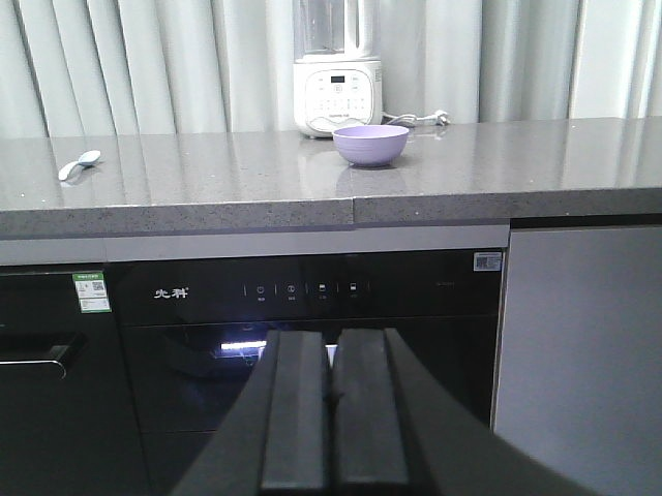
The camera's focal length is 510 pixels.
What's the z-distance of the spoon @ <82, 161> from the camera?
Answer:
0.949 metres.
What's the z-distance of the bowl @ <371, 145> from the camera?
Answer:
0.843 metres.
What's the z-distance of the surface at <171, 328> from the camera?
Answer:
0.807 metres.
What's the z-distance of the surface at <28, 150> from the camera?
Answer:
1.178 metres.
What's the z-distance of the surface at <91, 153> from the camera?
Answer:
0.995 metres.
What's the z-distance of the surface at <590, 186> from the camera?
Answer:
0.726 metres.
